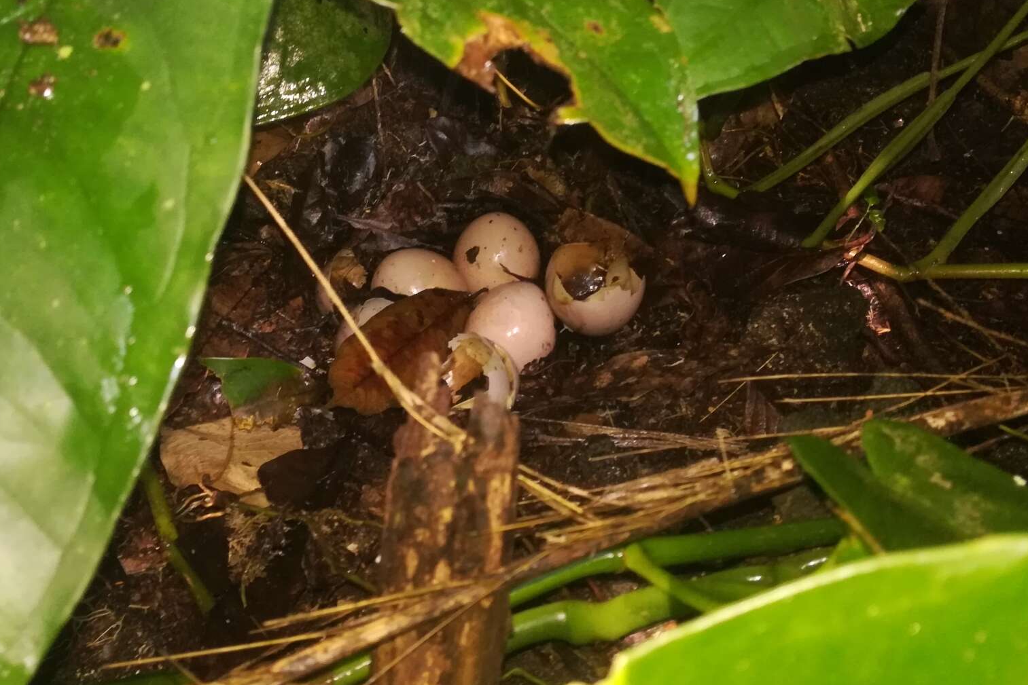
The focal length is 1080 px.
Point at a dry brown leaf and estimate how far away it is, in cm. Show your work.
Location: (224, 453)
Opposite edges: (160, 459), (302, 443)
Size in pixels = √((302 - 160)² + (459 - 443)²) = 143 px
True size ≈ 4.7 cm
Distance = focal length × true size / size in pixels = 1080 × 4.7 / 143 = 35.5 cm
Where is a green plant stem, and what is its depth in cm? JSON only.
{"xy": [923, 84], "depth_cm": 37.3}
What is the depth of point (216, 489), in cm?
35.6
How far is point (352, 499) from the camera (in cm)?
34.8
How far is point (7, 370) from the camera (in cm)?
20.8
